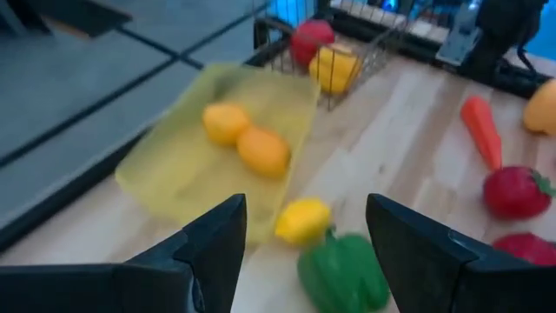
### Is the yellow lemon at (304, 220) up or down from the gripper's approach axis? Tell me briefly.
It's down.

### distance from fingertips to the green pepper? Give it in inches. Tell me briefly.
I'd put it at 6.6 inches.

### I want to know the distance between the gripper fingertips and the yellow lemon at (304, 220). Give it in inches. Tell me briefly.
Around 8.1 inches, I'd say.

